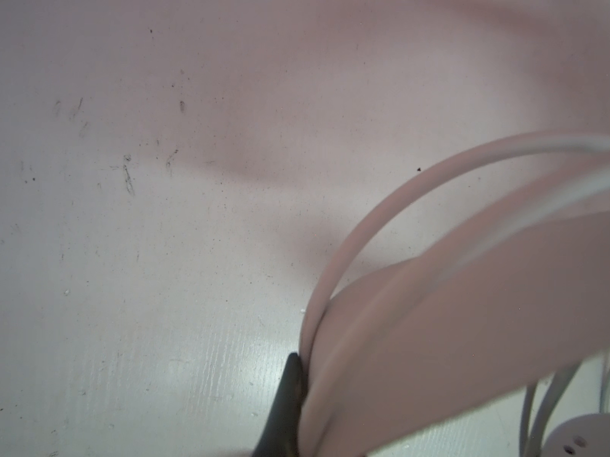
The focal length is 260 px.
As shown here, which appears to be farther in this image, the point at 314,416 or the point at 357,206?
the point at 357,206

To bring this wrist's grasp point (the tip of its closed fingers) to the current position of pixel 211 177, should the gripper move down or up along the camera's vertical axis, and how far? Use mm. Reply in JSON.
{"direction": "up", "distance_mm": 79}

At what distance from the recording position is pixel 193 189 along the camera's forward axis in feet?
0.522

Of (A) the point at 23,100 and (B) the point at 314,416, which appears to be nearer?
(B) the point at 314,416

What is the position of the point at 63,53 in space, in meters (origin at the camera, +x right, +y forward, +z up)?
(-0.138, 0.144, 0.093)

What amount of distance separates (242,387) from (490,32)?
27.4cm

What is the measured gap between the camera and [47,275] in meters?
0.160

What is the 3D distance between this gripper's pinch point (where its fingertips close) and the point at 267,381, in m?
0.103

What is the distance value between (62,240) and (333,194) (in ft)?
0.559

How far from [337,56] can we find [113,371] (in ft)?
0.782

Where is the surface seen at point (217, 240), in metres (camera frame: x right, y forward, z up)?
(-0.056, 0.165, -0.007)

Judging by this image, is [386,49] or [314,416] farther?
[386,49]

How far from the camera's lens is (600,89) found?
0.170m

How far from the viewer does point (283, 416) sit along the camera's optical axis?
0.066 metres

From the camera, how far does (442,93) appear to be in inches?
6.40

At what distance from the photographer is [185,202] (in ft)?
0.525

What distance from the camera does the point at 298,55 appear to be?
0.502ft

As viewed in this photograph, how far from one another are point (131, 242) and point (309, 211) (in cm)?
11.4

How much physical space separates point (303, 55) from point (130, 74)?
0.334 feet

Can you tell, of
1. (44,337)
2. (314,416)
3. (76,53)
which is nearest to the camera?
(314,416)

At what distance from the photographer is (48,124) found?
148mm

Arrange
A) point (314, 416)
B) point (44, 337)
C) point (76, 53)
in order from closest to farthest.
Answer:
1. point (314, 416)
2. point (76, 53)
3. point (44, 337)

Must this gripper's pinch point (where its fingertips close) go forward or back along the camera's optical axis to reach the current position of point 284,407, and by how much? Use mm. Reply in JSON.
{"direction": "back", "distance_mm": 26}

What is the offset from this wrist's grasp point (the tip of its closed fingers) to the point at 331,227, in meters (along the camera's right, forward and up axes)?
(0.018, 0.074, 0.050)

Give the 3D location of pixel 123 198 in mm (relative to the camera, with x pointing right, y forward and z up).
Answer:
(-112, 157, 17)

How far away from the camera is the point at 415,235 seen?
0.174m
